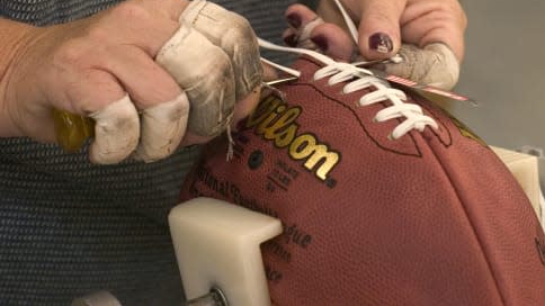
How far away does the football laces at 377,97 sit from the point where this was shot?
Answer: Around 791 millimeters.
How far do you reckon the wilson logo at 289,137 is from the football laces at 377,97?
Answer: Around 59 millimeters.
Camera-to-wilson logo at 289,137 range?
Answer: Around 783 millimeters.
What's the depth to the tool grip at 72,129?
Answer: Around 726 millimeters.
What distance is the surface at 421,170 from the camera at?
Answer: Around 740 millimeters.
Work out how far the surface at 36,108 is from the camera's viewpoint.
Answer: Around 751 millimeters.
